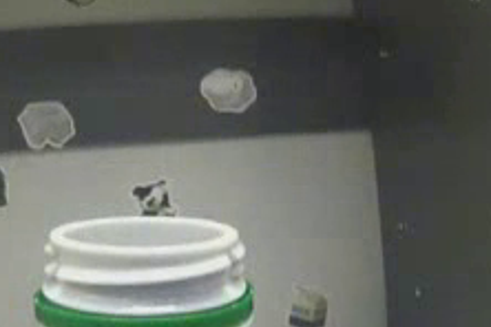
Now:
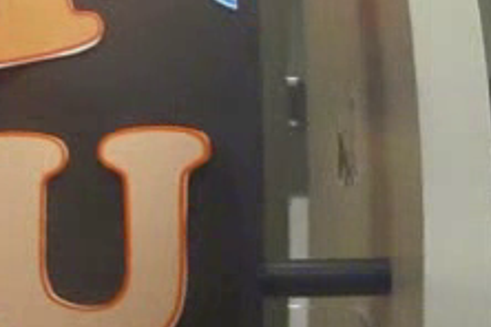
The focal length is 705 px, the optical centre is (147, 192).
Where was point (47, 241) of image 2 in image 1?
out of view
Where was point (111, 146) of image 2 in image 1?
out of view
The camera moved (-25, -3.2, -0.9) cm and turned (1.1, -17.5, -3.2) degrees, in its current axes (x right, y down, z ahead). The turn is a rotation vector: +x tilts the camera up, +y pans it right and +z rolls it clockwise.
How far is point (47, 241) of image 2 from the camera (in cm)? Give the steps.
Same point in image 1: out of view, so can't triangulate
Depth ~ 80.0 cm
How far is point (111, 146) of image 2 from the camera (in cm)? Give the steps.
Same point in image 1: out of view, so can't triangulate
Depth ~ 79.4 cm
